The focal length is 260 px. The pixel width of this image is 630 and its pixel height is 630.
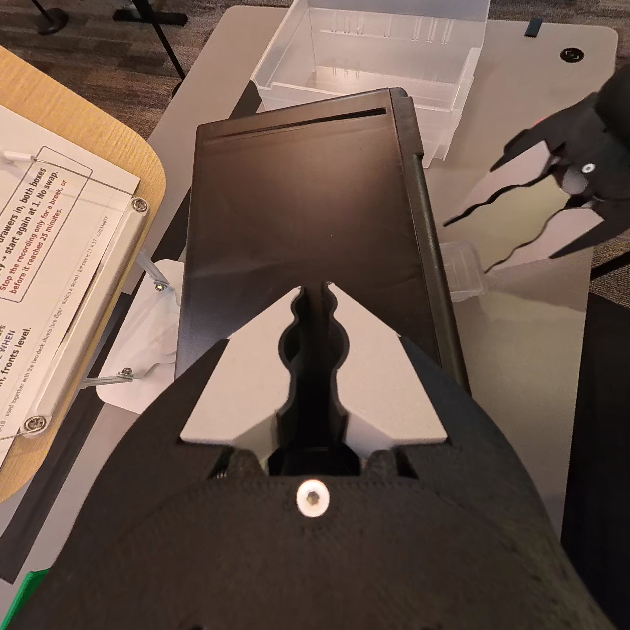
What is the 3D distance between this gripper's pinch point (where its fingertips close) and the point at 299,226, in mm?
45

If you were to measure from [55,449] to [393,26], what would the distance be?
2.655 feet

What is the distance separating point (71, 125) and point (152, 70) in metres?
2.112

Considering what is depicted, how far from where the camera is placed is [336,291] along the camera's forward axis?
0.124 m

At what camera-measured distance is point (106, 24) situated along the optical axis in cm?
183.6

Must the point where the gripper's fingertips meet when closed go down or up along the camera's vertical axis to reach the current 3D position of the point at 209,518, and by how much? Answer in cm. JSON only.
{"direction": "down", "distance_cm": 5.1}

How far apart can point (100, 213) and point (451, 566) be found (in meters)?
0.312

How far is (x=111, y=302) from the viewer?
0.790 feet

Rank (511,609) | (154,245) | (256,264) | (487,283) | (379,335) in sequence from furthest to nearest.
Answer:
1. (154,245)
2. (487,283)
3. (256,264)
4. (379,335)
5. (511,609)

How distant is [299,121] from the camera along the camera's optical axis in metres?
0.193

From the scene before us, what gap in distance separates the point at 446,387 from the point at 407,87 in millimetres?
592

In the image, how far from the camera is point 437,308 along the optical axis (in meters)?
0.143

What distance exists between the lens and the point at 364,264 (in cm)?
15.5

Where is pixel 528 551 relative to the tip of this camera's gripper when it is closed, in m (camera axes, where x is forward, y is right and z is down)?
(-0.106, 0.037, 0.056)

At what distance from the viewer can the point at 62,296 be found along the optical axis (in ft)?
0.705

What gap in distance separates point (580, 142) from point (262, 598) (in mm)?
306

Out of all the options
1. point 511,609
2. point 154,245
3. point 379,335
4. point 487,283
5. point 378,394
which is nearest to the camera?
point 511,609

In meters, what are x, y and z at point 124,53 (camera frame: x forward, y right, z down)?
(1.720, -1.238, -1.703)

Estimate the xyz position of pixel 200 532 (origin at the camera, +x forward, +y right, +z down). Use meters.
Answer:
(0.045, -0.019, 0.037)

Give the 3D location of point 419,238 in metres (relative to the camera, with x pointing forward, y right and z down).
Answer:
(0.154, 0.061, -0.045)

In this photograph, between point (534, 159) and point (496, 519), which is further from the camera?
point (534, 159)

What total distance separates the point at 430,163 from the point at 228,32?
54.6 centimetres

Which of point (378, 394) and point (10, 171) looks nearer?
point (378, 394)

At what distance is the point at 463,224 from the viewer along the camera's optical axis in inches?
15.17

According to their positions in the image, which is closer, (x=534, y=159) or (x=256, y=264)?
(x=256, y=264)

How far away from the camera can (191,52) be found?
1.636 m

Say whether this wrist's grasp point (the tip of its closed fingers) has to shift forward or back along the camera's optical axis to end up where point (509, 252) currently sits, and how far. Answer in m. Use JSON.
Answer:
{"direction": "forward", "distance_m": 0.214}
